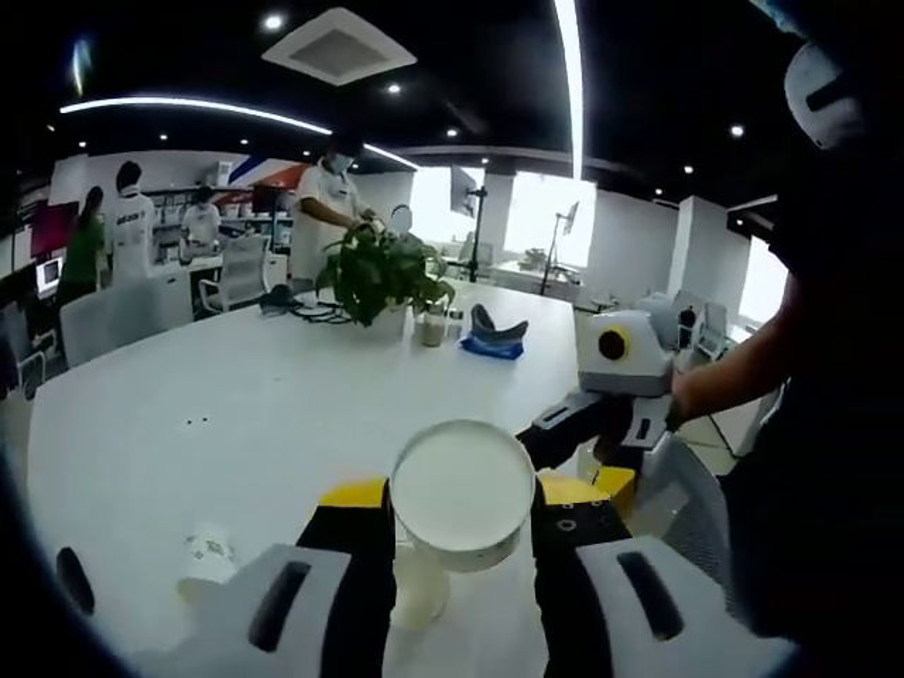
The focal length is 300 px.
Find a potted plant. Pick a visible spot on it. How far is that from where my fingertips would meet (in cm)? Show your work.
Where the fingertips would meet: pixel (452, 453), depth ≈ 12.4 cm
Potted plant: pixel (375, 271), depth ≈ 72.2 cm
Ahead = object depth - fingertip depth = 72.2 - 12.4 = 59.8 cm
Right of the fingertips ≈ -20.8 cm
Down from the fingertips ≈ -21.8 cm
Straight-line distance = sqrt(ahead^2 + right^2 + down^2) = sqrt(59.8^2 + (-20.8)^2 + (-21.8)^2) = 67.0 cm
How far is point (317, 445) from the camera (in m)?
0.403
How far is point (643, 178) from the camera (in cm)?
378.9
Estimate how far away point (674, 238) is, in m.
4.412
